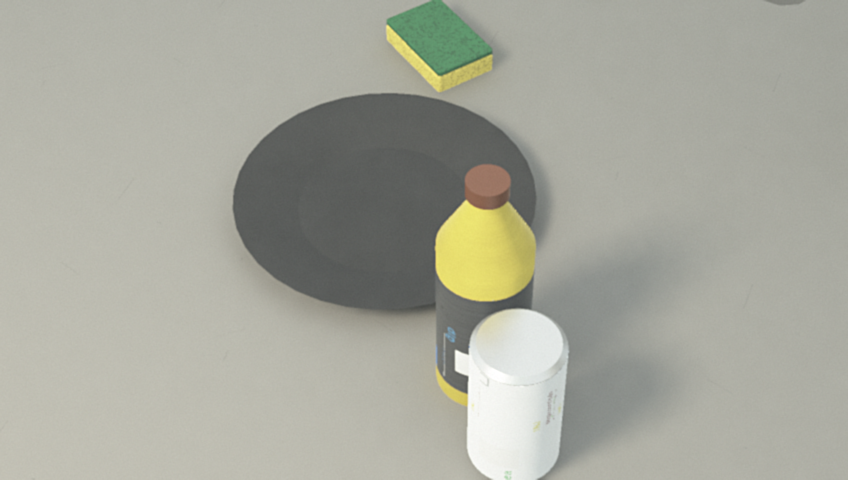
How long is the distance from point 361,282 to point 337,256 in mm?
39

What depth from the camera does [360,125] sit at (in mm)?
1354

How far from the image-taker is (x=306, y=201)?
1302 mm

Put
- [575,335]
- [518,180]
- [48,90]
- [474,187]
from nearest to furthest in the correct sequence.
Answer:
1. [474,187]
2. [575,335]
3. [518,180]
4. [48,90]

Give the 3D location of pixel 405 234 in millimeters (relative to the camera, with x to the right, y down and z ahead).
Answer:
(-15, -4, 1276)

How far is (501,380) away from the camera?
3.374 ft

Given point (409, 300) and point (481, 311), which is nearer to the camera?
point (481, 311)

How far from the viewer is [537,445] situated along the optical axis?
3.546 feet

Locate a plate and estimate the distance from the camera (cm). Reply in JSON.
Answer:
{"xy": [367, 195], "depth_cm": 130.7}

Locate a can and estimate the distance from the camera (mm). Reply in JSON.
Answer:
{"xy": [516, 394], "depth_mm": 1034}

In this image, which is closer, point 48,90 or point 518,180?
point 518,180

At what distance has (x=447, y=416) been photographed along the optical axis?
1.156 m

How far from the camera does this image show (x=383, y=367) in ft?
3.896

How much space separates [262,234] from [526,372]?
319 mm

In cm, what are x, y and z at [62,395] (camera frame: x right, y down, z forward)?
(-27.0, 11.6, 117.2)

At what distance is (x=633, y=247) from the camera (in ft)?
4.166

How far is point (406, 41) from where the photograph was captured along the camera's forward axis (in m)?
1.411

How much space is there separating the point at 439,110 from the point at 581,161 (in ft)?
0.428

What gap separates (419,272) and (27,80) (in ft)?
1.404
